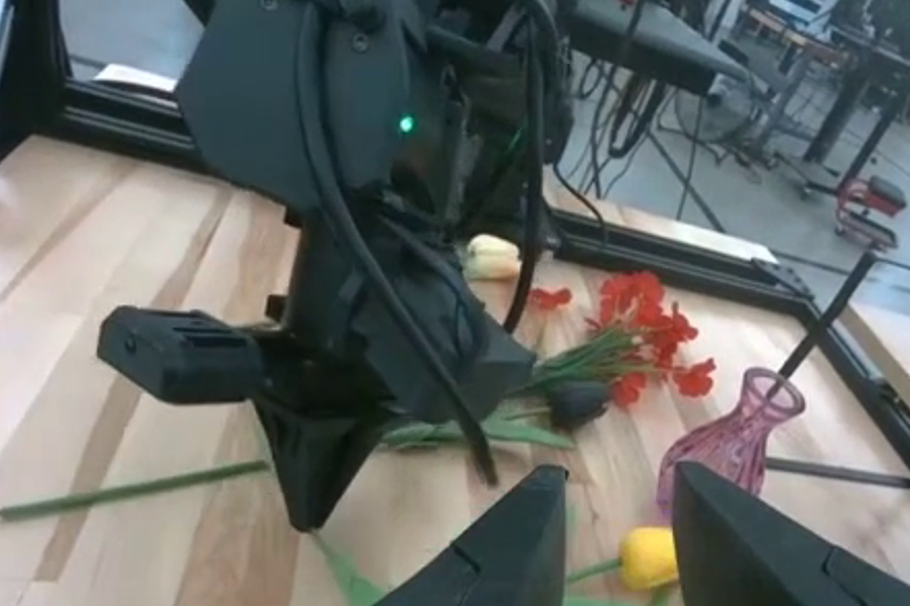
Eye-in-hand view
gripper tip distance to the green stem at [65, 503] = 29.7 centimeters
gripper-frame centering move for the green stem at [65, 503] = 22.9 centimeters to the left / 10.2 centimeters down
